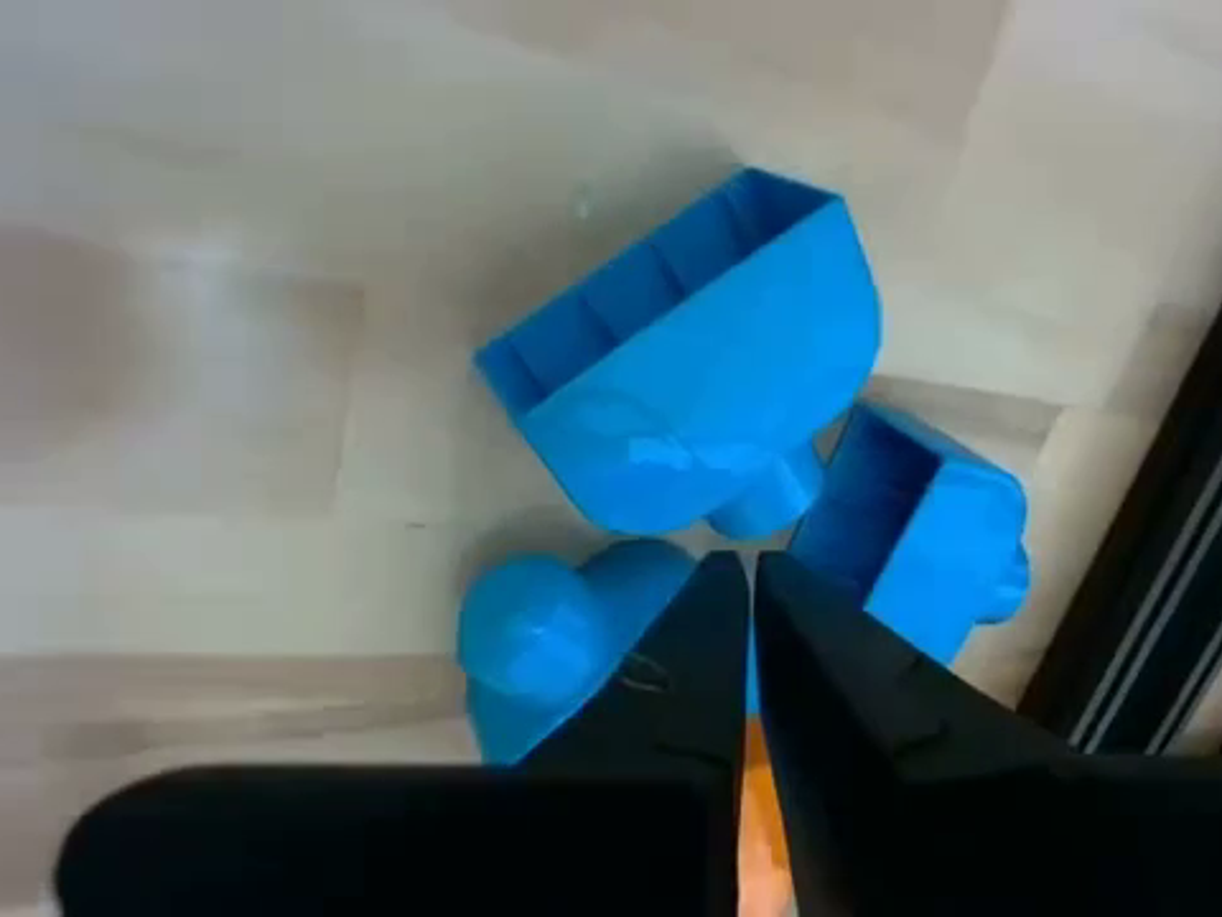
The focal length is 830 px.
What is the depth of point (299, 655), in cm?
16.1
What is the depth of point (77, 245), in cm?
11.8
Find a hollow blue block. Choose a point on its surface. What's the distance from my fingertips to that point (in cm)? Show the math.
Where the fingertips would meet: pixel (767, 593), depth ≈ 10.9 cm
Hollow blue block: pixel (670, 380), depth ≈ 13.4 cm
Ahead = object depth − fingertip depth = 13.4 − 10.9 = 2.5 cm
Right of the fingertips ≈ -1.3 cm
Down from the fingertips ≈ -3.0 cm
Total distance = √(ahead² + right² + down²) = √(2.5² + (-1.3)² + (-3.0)²) = 4.1 cm
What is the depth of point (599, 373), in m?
0.129
